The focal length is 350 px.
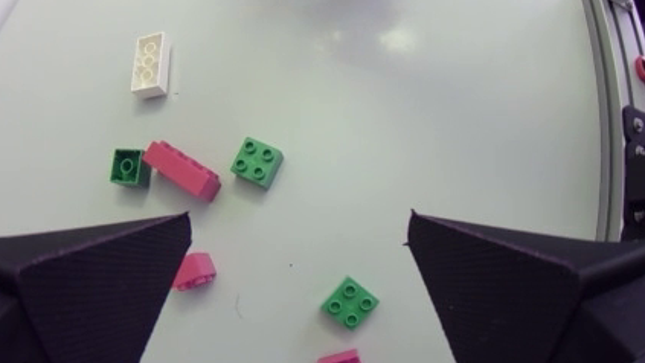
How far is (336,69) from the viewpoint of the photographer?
304mm

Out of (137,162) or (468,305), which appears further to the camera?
(137,162)

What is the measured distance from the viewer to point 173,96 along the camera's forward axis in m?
0.305

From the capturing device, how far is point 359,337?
25.8 centimetres

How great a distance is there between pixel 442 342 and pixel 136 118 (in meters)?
0.346

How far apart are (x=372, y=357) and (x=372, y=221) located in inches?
4.44

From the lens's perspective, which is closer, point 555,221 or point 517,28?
point 555,221

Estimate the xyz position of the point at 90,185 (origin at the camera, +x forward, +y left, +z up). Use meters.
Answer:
(0.290, 0.229, -0.011)

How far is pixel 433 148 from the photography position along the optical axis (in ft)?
0.938

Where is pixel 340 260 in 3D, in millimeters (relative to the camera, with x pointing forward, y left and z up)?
(271, -15, -62)

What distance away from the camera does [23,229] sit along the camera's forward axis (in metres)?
0.282

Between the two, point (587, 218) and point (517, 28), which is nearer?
point (587, 218)

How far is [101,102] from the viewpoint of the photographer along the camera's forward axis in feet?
1.011

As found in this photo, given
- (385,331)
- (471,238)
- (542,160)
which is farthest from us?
(542,160)

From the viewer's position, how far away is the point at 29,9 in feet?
1.158

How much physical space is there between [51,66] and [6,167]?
0.144 metres

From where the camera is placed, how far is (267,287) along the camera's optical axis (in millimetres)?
268

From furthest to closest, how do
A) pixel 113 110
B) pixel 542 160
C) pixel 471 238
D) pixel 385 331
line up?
pixel 113 110
pixel 542 160
pixel 385 331
pixel 471 238

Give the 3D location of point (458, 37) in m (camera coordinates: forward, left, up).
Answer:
(0.307, -0.139, 0.139)

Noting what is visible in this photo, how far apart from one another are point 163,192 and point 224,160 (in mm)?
64

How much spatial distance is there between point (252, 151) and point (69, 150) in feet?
0.711

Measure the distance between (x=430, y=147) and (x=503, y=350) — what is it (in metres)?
0.240

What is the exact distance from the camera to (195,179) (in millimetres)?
256
